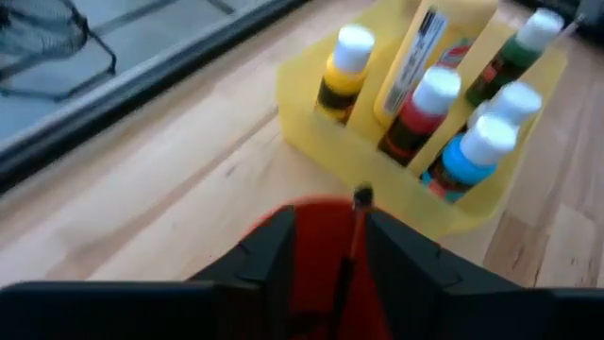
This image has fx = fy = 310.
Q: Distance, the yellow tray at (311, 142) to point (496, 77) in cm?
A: 21.0 cm
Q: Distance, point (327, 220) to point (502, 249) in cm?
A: 21.2 cm
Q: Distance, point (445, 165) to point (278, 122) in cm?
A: 15.4 cm
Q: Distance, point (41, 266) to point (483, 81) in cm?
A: 41.8 cm
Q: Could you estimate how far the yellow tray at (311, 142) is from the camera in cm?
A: 25.7 cm
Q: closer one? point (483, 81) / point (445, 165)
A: point (445, 165)
